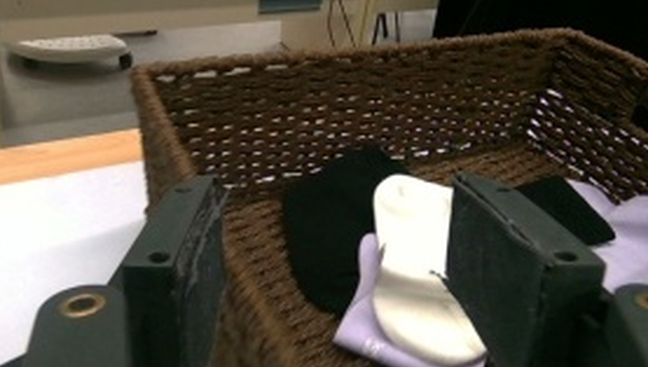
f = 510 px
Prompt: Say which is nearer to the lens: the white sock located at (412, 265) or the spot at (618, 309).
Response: The spot at (618, 309).

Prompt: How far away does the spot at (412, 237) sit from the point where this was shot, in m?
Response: 0.353 m.

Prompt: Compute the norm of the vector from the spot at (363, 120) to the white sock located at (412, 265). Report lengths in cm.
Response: 15.4 cm.

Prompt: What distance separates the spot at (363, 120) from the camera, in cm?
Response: 41.7 cm.

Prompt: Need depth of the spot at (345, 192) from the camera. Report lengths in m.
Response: 0.379 m.

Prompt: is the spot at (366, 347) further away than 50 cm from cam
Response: No.

